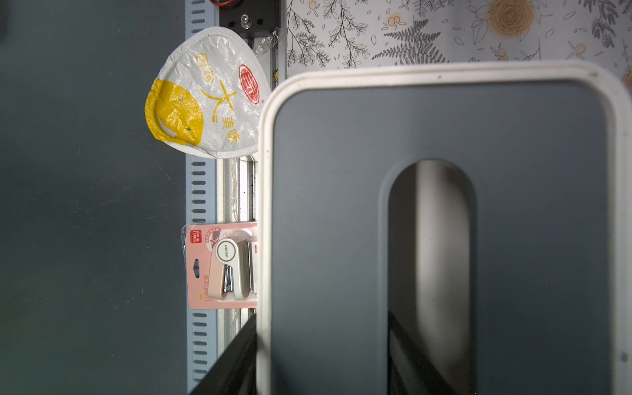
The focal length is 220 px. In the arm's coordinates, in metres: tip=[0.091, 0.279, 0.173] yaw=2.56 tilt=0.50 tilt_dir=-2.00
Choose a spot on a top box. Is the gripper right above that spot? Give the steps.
Top box: pixel (324, 205)
Where the gripper would land: (320, 325)
Error right in the picture: about 0.003 m
Error up in the picture: about 0.049 m
Picture right, in the arm's axes = (cos(yaw), sin(yaw)) = (cos(2.56), sin(2.56)) = (-0.836, 0.549)
Picture up, in the arm's axes = (-sin(yaw), cos(yaw)) = (-0.549, -0.836)
Move = error right * picture right + error up * picture up = 0.003 * (-0.836, 0.549) + 0.049 * (-0.549, -0.836) = (-0.029, -0.039) m
Target = tip + move = (0.091, 0.279) + (-0.029, -0.039) = (0.062, 0.240) m
Distance to move = sqrt((-0.029)^2 + (-0.039)^2) = 0.049 m
Lined up (within 0.02 m)? 0.049 >= 0.02, so no
